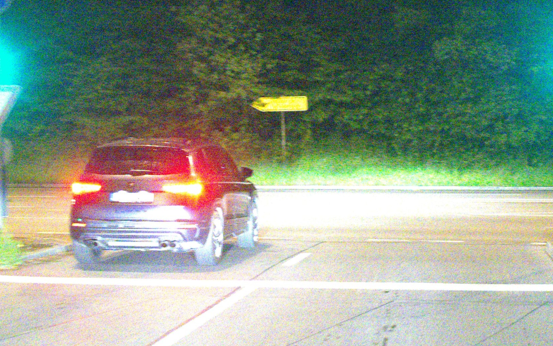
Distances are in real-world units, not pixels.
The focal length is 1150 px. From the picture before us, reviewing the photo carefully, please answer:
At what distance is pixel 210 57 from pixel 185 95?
81.3 inches

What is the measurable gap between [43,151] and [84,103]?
2861 mm

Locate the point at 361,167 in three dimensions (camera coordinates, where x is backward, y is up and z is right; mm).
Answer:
(-39602, 169, 2942)

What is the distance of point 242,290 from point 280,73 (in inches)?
1251

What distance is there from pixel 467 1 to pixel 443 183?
6160 mm

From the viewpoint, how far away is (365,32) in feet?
142

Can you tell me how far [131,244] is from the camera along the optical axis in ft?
43.7

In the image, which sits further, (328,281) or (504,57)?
(504,57)

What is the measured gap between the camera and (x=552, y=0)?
125 feet

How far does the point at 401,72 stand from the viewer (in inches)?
1646

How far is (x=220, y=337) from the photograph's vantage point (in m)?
9.14

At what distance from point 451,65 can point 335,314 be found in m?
30.7

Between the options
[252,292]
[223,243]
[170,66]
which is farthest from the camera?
[170,66]

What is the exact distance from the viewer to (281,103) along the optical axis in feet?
136

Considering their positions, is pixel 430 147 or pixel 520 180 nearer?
pixel 520 180

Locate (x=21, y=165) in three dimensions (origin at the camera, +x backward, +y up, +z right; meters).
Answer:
(-42.61, 0.28, -9.43)

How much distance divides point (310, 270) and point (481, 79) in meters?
27.2

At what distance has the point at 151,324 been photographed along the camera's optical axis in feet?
32.0

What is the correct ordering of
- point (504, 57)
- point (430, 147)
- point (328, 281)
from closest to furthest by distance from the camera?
point (328, 281), point (504, 57), point (430, 147)

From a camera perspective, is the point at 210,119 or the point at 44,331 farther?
the point at 210,119

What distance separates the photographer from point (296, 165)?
41304 millimetres

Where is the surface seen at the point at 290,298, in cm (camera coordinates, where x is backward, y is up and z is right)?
(-1137, -123, 14)

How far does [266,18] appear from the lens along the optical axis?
4213 cm
